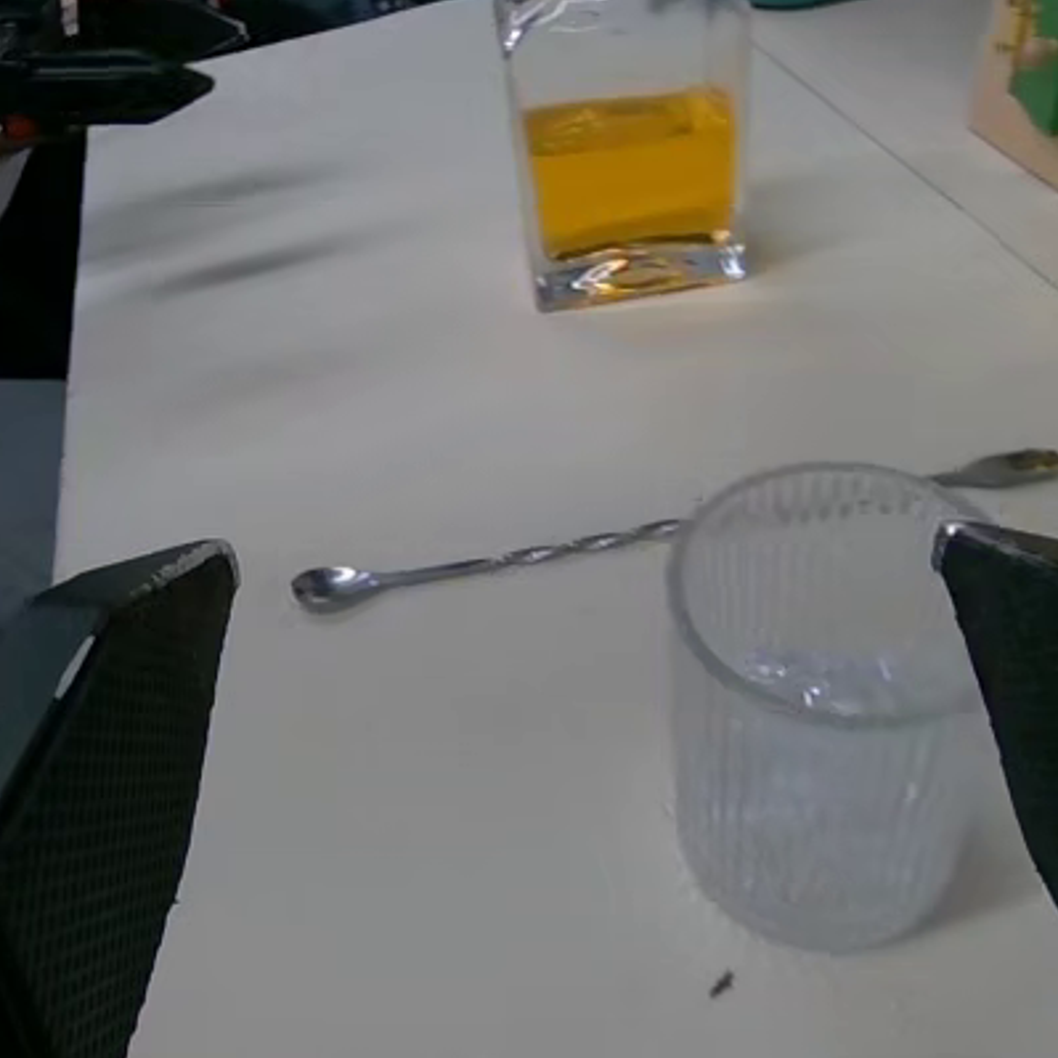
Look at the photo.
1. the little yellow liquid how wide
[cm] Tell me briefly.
From the image, the width of the little yellow liquid is estimated at 7.8 centimeters.
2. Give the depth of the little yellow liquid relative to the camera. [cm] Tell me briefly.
The camera sees the little yellow liquid at a depth of 40.2 centimeters.
